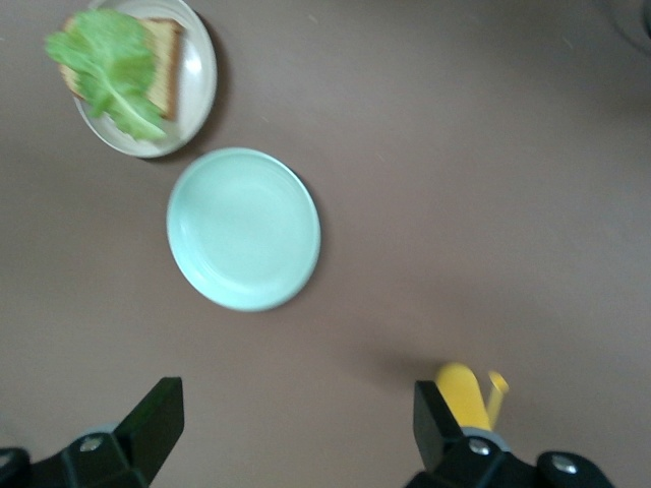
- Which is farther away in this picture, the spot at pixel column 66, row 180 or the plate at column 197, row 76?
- The spot at pixel column 66, row 180.
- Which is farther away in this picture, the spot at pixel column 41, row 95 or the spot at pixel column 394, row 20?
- The spot at pixel column 41, row 95.
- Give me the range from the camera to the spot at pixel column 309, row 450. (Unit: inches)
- 21.2 in.
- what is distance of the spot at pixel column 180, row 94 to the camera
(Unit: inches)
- 19.1 in.
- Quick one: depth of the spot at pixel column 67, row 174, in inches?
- 21.6 in.
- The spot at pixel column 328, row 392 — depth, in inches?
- 20.4 in.
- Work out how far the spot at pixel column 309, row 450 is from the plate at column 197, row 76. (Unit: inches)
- 20.1 in.
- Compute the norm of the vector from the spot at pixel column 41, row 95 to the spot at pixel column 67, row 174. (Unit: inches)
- 4.4 in.
